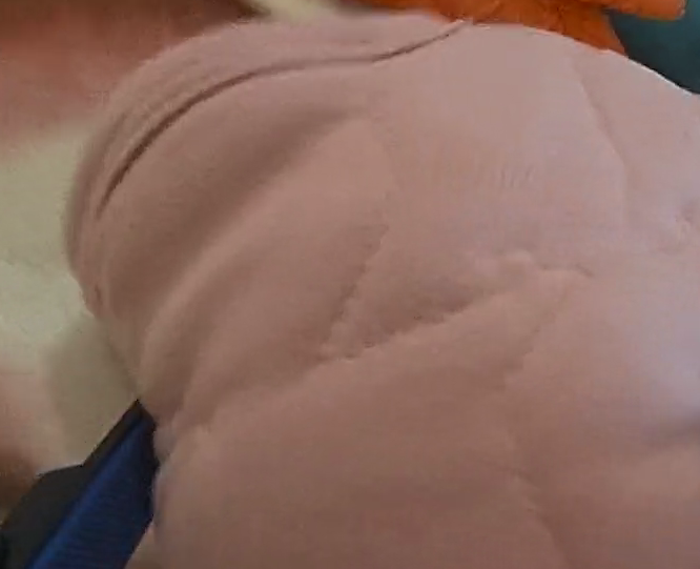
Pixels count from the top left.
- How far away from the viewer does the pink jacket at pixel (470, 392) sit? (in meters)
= 0.081
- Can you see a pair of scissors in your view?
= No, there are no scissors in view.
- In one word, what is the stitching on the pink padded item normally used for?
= Fastening
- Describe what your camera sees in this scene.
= A soft, pale pink quilted fabric item with stitched seams fills most of the view. A blue and black object pokes in at the lower left, and some bright orange material shows at the top right. The background on the left is a blurry mix of cream and reddish-brown.
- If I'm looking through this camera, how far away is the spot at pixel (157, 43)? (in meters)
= 0.173
